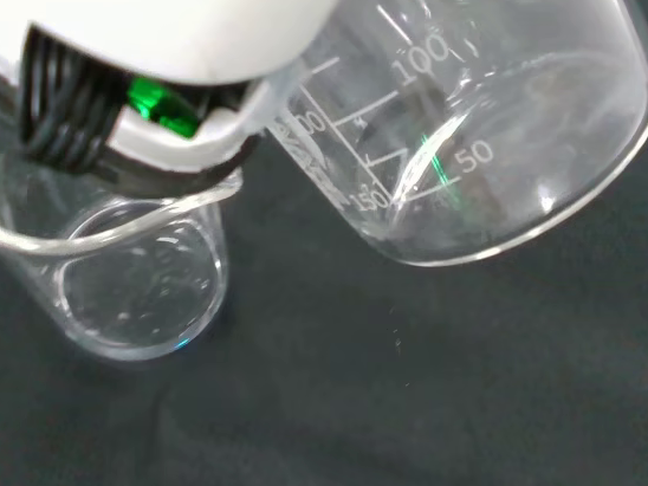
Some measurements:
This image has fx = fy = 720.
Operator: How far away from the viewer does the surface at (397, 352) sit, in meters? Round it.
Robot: It's roughly 0.27 meters from the lens.
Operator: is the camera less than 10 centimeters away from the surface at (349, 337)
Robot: no
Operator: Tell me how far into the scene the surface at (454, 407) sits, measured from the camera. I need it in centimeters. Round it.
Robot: Roughly 26 centimeters.
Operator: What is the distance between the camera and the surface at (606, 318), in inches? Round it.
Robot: 11 inches, roughly.
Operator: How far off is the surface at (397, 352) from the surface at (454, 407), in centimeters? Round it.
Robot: Roughly 3 centimeters.
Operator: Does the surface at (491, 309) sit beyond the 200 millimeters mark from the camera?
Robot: yes
